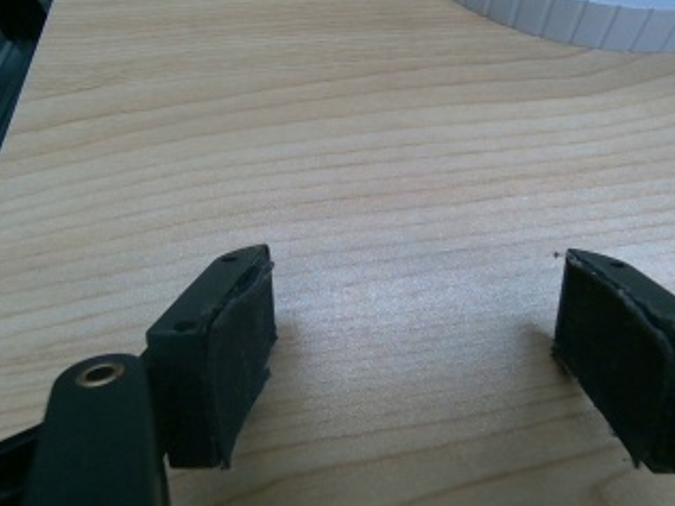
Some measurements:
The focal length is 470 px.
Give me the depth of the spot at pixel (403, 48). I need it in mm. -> 156 millimeters
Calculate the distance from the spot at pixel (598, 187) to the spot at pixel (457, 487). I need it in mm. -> 87 millimeters
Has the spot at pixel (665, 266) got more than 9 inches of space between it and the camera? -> no
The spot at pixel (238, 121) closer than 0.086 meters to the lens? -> no
